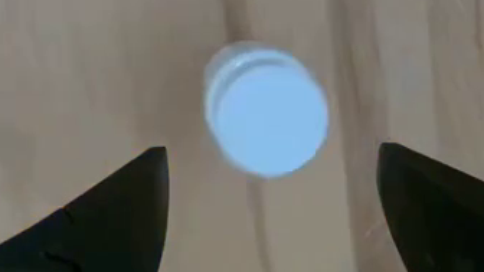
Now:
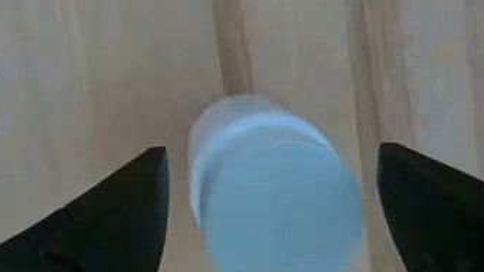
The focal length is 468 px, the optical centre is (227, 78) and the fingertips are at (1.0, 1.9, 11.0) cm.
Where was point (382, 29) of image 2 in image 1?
out of view
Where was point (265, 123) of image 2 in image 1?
[260, 56]
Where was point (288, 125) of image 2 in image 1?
[278, 59]
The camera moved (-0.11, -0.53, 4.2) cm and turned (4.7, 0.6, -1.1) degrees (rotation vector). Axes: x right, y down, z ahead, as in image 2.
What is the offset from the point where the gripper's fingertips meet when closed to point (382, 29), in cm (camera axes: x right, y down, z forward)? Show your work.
Same point in image 1: out of view, so can't triangulate
Depth by eye ≈ 17.0 cm
Right of the camera = (x - centre x) × depth / focal length = (382 - 227) × 17.0 / 468 = 5.6 cm
Down from the camera = (y - centre y) × depth / focal length = (29 - 78) × 17.0 / 468 = -1.8 cm
From the fingertips = (right, down, depth) - fingertips = (5.6, -1.8, 17.0) - (1.0, 1.9, 11.0) = (4.6, -3.7, 6.0) cm
Is that point where the fingertips would close? no
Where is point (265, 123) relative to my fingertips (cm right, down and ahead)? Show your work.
Same point in image 1: (260, 56)
Lens distortion: small
Corrected for the turn = (260, 56) rotated by (-4.7, -0.6, 1.1) degrees = (255, 95)
Disparity in y = 95 - 123 = -28 px
Pixels from centre = 95 - 78 = 17 px
Depth = (focal length × move down - pixels from centre × move ahead) / disparity = (468 × (-0.53) - 17 × 4.2) / (-28) = (-248.04 - 71.4) / (-28) = -319.44 / (-28) = 11.4 cm
Right of the camera = (x - centre x) × depth / focal length = (265 - 227) × 11.4 / 468 = 0.9 cm
Down from the camera = (y - centre y) × depth / focal length = (123 - 78) × 11.4 / 468 = 1.1 cm
From the fingertips = (right, down, depth) - fingertips = (0.9, 1.1, 11.4) - (1.0, 1.9, 11.0) = (-0.1, -0.8, 0.4) cm
Is that point where the fingertips would close? maybe
